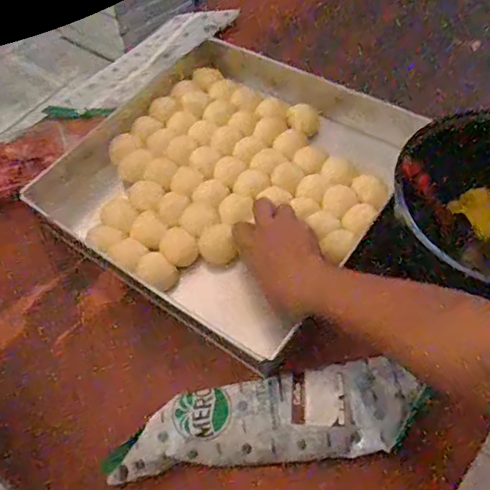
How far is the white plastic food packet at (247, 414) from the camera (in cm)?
52.8
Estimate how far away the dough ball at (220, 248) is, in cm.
65.0
